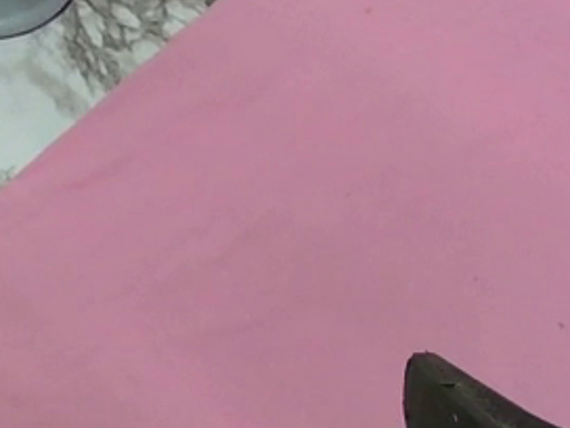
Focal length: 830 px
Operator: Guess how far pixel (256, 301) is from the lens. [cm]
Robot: 43.9 cm
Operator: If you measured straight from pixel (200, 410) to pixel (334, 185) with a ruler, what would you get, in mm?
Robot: 143 mm
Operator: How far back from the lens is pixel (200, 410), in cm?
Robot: 41.7 cm
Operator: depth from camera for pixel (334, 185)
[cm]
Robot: 46.3 cm
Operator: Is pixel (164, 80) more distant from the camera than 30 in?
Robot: no
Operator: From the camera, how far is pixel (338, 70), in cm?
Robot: 49.4 cm
